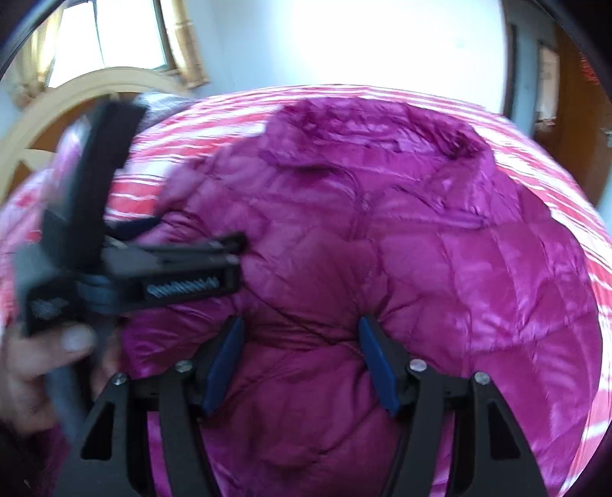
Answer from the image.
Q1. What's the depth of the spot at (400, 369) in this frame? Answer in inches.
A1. 2.8 in

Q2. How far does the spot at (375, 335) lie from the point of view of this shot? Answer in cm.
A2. 9.4 cm

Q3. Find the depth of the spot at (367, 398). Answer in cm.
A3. 9.0 cm

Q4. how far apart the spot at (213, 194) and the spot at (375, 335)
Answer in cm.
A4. 17.3 cm

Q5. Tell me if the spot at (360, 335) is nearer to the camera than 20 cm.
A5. yes

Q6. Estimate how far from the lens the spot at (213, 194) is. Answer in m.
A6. 0.193 m

